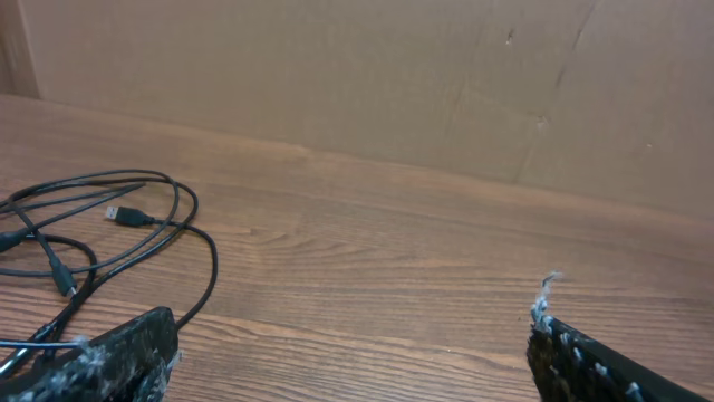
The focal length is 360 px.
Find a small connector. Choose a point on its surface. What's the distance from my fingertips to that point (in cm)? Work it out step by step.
Where the fingertips would meet: pixel (354, 330), depth ≈ 9.5 cm
Small connector: pixel (127, 217), depth ≈ 36.2 cm
Forward = object depth - fingertip depth = 36.2 - 9.5 = 26.7 cm
Right of the fingertips ≈ -23.1 cm
Down from the fingertips ≈ -1.9 cm
Distance = √(forward² + right² + down²) = √(26.7² + (-23.1)² + (-1.9)²) = 35.4 cm
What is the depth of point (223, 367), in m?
0.26
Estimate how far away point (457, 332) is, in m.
0.32
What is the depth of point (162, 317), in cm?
8.8
